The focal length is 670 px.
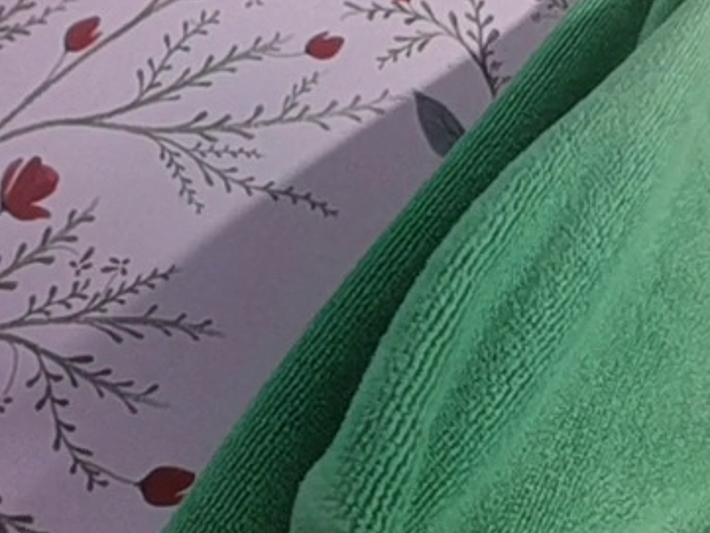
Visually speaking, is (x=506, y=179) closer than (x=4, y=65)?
Yes

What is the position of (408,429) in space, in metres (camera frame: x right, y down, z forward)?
(0.009, 0.026, 0.106)

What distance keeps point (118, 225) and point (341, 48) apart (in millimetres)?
70

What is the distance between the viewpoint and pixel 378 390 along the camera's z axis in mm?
109

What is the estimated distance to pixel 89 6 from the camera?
0.504 feet

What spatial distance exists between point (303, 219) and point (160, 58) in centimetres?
5.4

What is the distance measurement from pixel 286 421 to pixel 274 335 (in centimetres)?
2.6

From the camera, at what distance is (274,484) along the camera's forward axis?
0.398ft

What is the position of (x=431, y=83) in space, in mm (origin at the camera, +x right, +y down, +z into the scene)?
(19, -46, 165)

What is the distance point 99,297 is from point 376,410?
0.233ft

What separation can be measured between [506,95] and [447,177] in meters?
0.030

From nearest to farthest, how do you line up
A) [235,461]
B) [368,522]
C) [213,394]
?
1. [368,522]
2. [235,461]
3. [213,394]

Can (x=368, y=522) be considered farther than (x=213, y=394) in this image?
No

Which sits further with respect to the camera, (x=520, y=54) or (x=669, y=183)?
(x=520, y=54)

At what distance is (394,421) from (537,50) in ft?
0.354

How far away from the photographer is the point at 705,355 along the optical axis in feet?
0.486

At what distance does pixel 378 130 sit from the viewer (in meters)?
0.160

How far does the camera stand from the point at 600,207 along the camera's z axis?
134 millimetres

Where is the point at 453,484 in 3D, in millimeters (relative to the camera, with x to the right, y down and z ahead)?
(18, 40, 119)

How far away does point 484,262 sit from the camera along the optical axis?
0.118 meters

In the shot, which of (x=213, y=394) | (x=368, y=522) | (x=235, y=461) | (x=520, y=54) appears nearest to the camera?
(x=368, y=522)

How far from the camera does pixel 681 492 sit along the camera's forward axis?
140 mm

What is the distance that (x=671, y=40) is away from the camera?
0.148 meters
